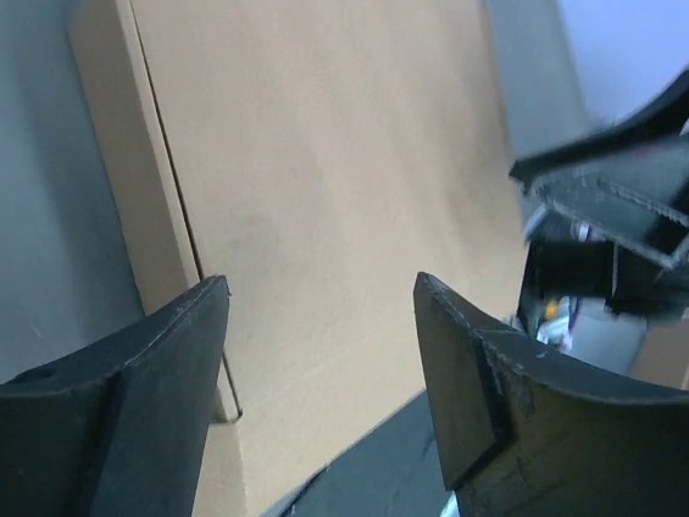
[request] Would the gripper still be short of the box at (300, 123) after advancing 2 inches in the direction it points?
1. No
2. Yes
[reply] 2
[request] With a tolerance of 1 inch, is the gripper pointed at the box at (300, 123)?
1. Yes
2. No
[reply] 1
